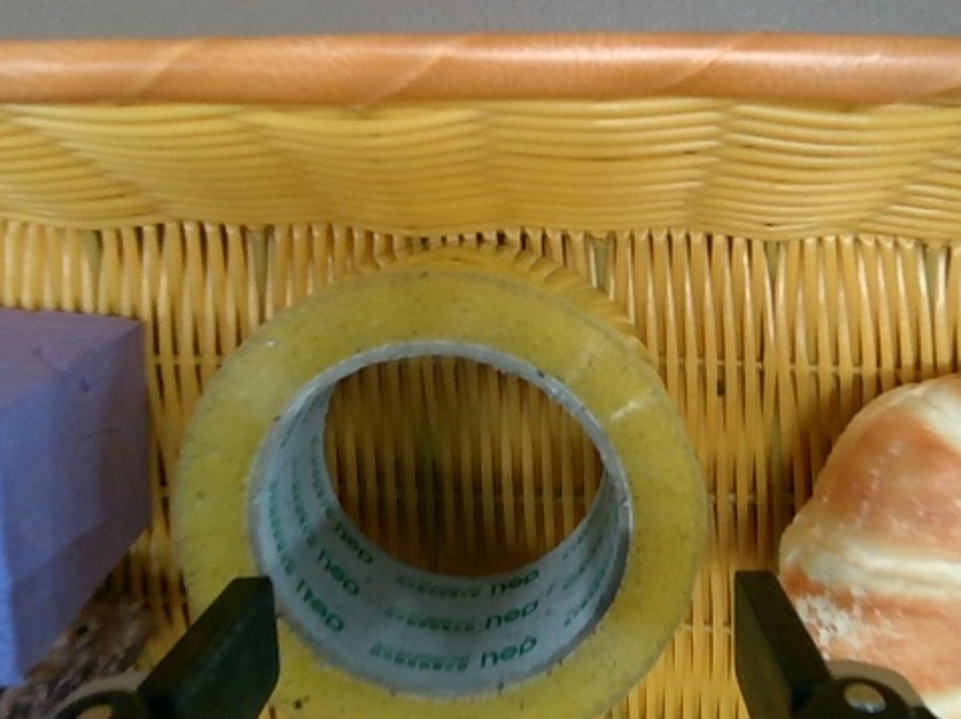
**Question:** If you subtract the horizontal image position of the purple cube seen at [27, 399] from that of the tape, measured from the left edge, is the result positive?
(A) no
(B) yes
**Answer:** B

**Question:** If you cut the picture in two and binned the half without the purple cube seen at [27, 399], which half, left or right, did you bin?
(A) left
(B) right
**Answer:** B

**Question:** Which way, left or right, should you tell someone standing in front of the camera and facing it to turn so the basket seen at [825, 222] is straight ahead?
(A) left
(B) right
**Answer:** A

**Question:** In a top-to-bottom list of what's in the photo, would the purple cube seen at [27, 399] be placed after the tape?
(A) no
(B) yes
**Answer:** A

